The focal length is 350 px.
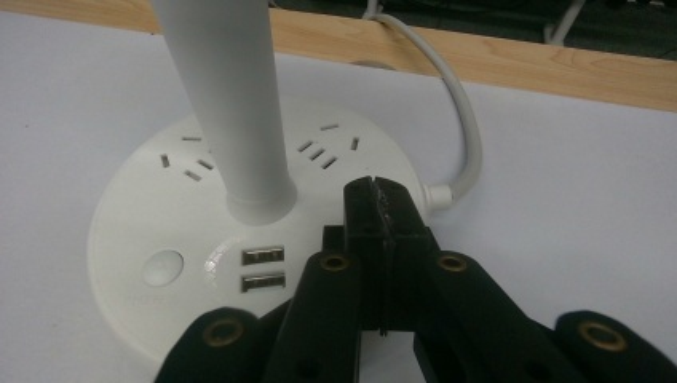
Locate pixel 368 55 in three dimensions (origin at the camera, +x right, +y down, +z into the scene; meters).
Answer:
(0.023, -0.106, 0.269)

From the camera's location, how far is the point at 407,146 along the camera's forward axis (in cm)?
18.1

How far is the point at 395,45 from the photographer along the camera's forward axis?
0.910 feet

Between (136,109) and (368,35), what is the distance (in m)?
0.185

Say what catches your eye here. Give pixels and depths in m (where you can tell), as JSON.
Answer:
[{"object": "white cable", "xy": [471, 138]}, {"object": "stem", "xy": [230, 102], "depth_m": 0.079}, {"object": "round button", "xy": [162, 267], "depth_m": 0.107}]

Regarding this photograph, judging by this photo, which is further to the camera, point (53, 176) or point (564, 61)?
point (564, 61)

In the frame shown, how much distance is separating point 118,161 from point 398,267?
15.6 cm

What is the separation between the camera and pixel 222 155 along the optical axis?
95 mm

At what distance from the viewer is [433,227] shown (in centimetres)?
15.2

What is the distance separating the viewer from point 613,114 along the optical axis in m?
0.199

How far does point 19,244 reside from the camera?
14.2 cm

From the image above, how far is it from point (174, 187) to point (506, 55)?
0.874ft

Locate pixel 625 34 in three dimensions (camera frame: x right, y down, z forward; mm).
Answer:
(1286, -703, 1544)

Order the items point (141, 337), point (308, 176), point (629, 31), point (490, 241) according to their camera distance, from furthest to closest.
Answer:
point (629, 31) → point (490, 241) → point (308, 176) → point (141, 337)

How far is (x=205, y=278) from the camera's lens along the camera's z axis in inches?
4.12

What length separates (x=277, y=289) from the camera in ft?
0.337

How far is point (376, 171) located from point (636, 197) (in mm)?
132

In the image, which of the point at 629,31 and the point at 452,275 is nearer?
the point at 452,275
